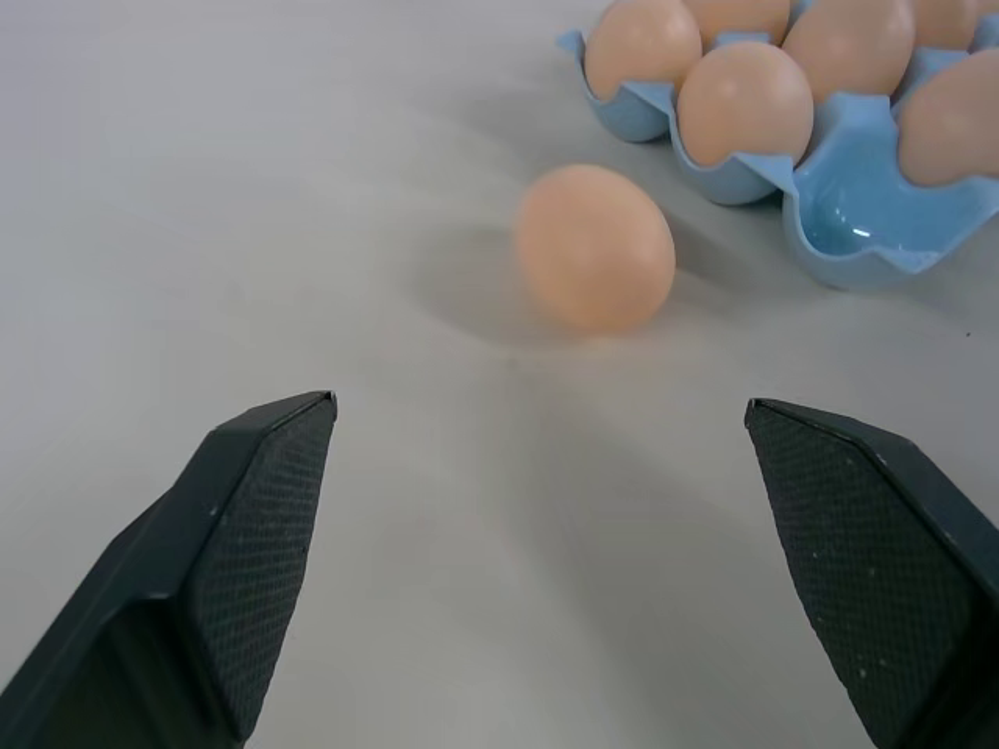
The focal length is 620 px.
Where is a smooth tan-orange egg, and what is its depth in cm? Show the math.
Location: (647, 39)
Endpoints: (584, 57), (696, 30)
Size in pixels = sqrt((696 - 584)^2 + (57 - 30)^2) = 115 px
Physical size: about 3.8 cm
Depth = focal length * physical size / size in pixels = 620 * 3.8 / 115 = 20.5 cm
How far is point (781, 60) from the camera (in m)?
0.18
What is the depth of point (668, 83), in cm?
19.8
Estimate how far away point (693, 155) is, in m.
0.19
